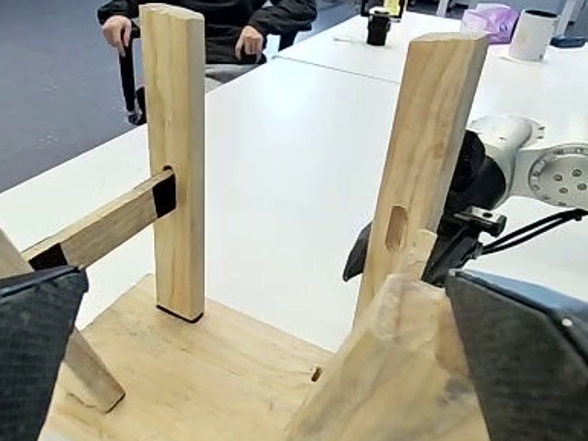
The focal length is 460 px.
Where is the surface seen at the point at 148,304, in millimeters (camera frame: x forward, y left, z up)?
(357, 115, -67)

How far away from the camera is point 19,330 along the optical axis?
0.237 feet

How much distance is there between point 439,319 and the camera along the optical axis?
0.321 ft

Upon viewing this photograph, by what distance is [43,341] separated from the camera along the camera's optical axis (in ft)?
0.26

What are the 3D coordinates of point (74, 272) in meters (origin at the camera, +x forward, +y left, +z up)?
(0.093, 0.045, -0.011)

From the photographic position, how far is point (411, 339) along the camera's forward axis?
0.10m

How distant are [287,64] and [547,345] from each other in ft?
3.17

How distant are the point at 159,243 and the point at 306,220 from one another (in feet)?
0.76

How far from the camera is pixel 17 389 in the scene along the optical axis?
2.78 inches

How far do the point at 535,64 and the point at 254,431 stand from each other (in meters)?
1.08

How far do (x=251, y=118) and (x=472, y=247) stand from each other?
488 millimetres

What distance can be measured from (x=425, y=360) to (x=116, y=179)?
0.52 m

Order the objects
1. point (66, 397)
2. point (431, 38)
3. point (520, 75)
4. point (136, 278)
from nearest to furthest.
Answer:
point (431, 38), point (66, 397), point (136, 278), point (520, 75)

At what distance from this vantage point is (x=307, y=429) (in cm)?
16.2

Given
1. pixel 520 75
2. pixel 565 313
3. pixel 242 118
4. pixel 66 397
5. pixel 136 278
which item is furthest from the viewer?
pixel 520 75

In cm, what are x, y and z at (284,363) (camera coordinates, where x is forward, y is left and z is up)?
(32.4, 0.7, -10.3)

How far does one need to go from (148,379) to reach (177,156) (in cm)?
15.0

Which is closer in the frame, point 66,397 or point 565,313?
point 565,313

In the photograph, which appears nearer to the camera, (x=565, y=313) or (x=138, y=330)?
(x=565, y=313)

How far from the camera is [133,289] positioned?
1.213ft

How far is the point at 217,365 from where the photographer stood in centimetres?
31.6

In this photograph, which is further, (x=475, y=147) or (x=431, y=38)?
(x=475, y=147)

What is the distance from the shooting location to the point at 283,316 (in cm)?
39.6
